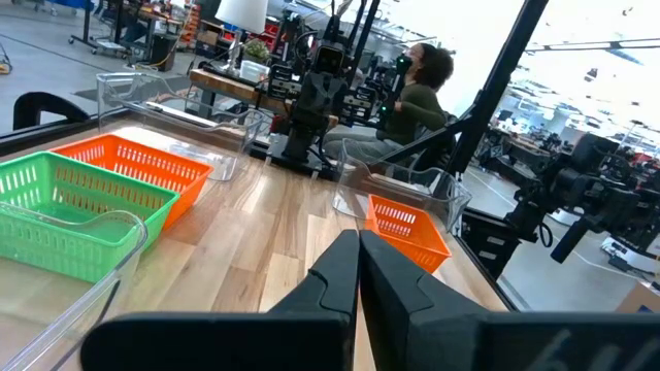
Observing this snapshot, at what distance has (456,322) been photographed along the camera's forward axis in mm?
43

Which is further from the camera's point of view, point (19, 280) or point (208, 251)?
point (208, 251)

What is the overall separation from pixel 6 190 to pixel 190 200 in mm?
173

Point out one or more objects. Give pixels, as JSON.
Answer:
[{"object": "person", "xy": [419, 93]}]

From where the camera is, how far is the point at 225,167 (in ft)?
2.022

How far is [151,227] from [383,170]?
20.13 inches

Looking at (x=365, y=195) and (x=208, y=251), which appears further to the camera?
(x=365, y=195)

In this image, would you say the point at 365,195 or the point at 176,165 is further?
the point at 365,195

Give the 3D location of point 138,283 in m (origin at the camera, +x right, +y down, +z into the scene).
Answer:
(-0.180, 0.089, 0.307)

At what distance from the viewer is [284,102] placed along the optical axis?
2.219 ft

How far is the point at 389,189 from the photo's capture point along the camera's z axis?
2.313 feet

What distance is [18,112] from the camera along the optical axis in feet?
1.680

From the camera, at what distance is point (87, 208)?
0.359m

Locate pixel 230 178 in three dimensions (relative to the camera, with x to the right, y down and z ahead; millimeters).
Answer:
(-178, -16, 584)

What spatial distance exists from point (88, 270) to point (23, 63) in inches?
178.17

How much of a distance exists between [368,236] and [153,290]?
0.283 m

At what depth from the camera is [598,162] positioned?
682 mm

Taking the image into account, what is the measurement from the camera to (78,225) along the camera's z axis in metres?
0.331
